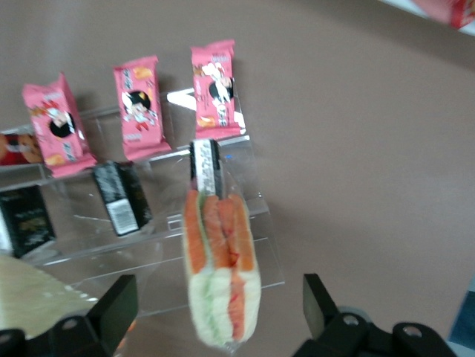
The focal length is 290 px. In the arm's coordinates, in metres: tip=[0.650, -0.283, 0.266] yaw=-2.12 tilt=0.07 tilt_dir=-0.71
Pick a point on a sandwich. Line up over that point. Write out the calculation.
Sandwich: at (220, 259)
Where the gripper would land: (225, 262)
Offset right in the picture ≈ -0.003 m
Offset up in the picture ≈ 0.001 m
Picture right, in the arm's axes = (cos(yaw), sin(yaw)) = (cos(-2.12), sin(-2.12)) = (-0.522, -0.853)
Picture up, in the arm's axes = (-sin(yaw), cos(yaw)) = (0.853, -0.522)
Move = offset right · picture right + offset up · picture up = -0.003 · (-0.522, -0.853) + 0.001 · (0.853, -0.522) = (0.002, 0.002) m
Goal = tip + move = (0.650, -0.283) + (0.002, 0.002) = (0.652, -0.281) m
Length of the move = √(0.002² + 0.002²) = 0.003 m
Lined up already (within 0.02 m)? 0.003 < 0.02, so yes
